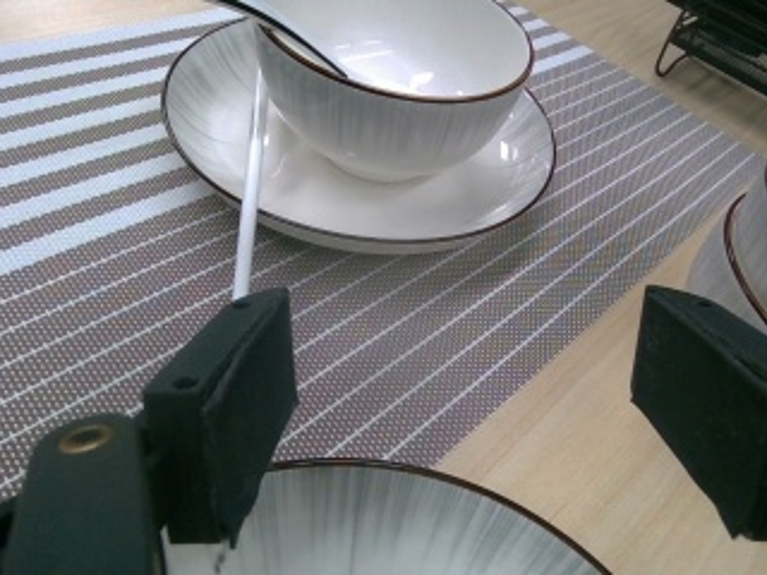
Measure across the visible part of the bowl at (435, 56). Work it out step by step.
True size ≈ 9.5 cm
Edge pixels: (269, 91), (518, 91)
Size in the image = 518 − 269 = 249 px
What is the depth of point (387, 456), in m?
0.17
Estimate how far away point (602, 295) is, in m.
0.24
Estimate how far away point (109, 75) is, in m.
0.27
